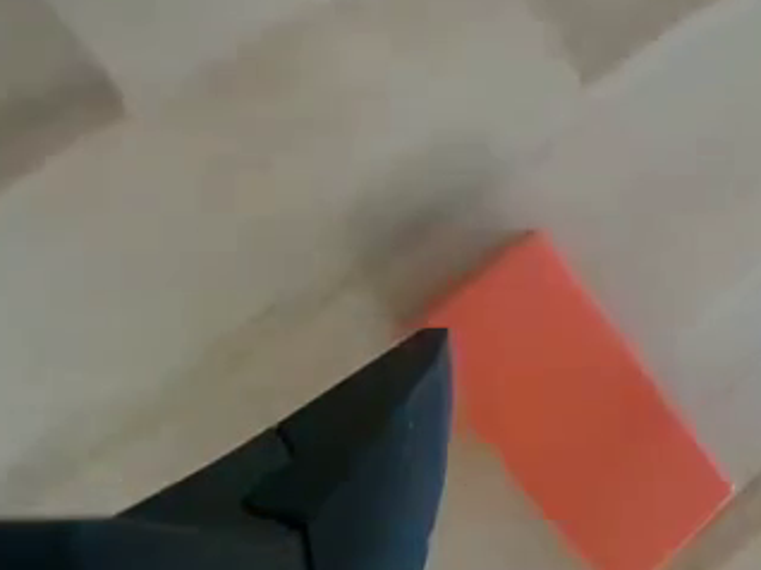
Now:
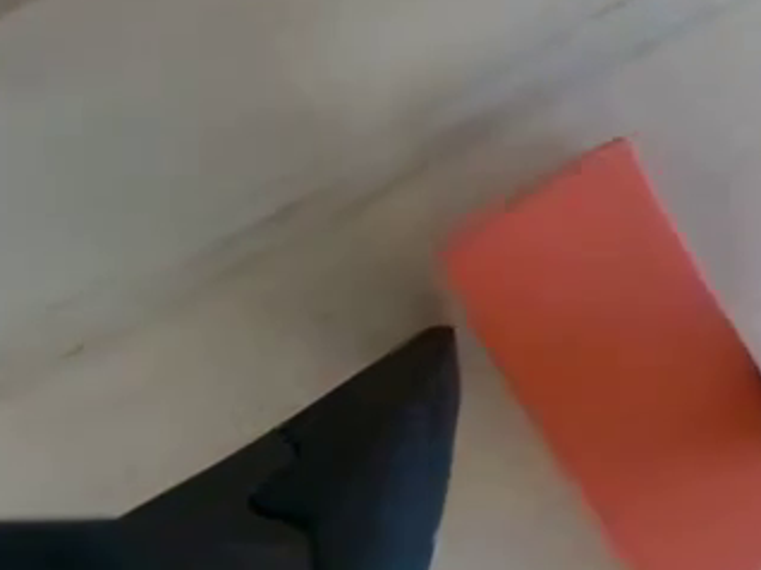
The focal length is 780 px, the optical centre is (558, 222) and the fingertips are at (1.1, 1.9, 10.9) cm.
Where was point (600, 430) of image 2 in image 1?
[550, 456]
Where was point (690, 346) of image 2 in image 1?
[611, 383]
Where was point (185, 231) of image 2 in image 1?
[188, 335]
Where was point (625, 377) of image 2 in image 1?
[565, 414]
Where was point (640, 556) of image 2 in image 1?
[589, 544]
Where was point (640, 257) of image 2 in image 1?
[562, 323]
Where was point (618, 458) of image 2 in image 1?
[566, 475]
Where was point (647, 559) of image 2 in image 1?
[594, 545]
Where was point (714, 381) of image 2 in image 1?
[633, 409]
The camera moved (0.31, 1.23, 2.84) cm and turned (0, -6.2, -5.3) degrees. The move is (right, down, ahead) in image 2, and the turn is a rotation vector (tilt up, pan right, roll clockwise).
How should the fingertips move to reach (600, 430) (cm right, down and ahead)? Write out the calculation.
Same point in image 1: (550, 456)
Lens distortion: small
Corrected for the turn = (550, 456) rotated by (0, 6.2, 5.3) degrees = (613, 459)
Disparity in y = 459 - 430 = 29 px
Pixels from centre = 459 - 222 = 237 px
Depth = (focal length · move down - pixels from centre · move ahead) / disparity = (780 · 1.23 - 237 · 2.84) / 29 = (959.4 - 673.08) / 29 = 286.32 / 29 = 9.9 cm
Right of the camera = (x - centre x) · depth / focal length = (600 - 558) · 9.9 / 780 = 0.5 cm
Down from the camera = (y - centre y) · depth / focal length = (430 - 222) · 9.9 / 780 = 2.6 cm
Offset = (right, down, depth) - fingertips = (0.5, 2.6, 9.9) - (1.1, 1.9, 10.9) = (-0.6, 0.7, -1.0) cm
Is that point where the fingertips would close? yes
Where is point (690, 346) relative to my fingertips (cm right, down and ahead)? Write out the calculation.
Same point in image 1: (611, 383)
Lens distortion: small
Corrected for the turn = (611, 383) rotated by (0, 6.2, 5.3) degrees = (681, 393)
Disparity in y = 393 - 346 = 47 px
Pixels from centre = 393 - 222 = 171 px
Depth = (focal length · move down - pixels from centre · move ahead) / disparity = (780 · 1.23 - 171 · 2.84) / 47 = (959.4 - 485.64) / 47 = 473.76 / 47 = 10.1 cm
Right of the camera = (x - centre x) · depth / focal length = (690 - 558) · 10.1 / 780 = 1.7 cm
Down from the camera = (y - centre y) · depth / focal length = (346 - 222) · 10.1 / 780 = 1.6 cm
Offset = (right, down, depth) - fingertips = (1.7, 1.6, 10.1) - (1.1, 1.9, 10.9) = (0.6, -0.3, -0.8) cm
Is that point where the fingertips would close? yes
